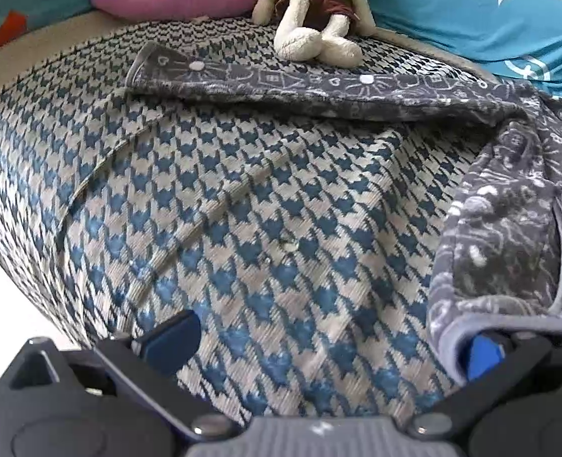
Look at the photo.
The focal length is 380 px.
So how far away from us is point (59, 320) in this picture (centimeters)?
Approximately 28.2 centimeters.
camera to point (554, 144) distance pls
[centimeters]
Roughly 28.2 centimeters from the viewpoint.
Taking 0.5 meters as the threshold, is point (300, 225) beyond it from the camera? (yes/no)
no
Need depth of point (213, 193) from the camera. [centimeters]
That's 23.5 centimeters.
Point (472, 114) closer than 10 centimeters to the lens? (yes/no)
no
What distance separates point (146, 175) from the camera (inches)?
That's 9.4 inches.
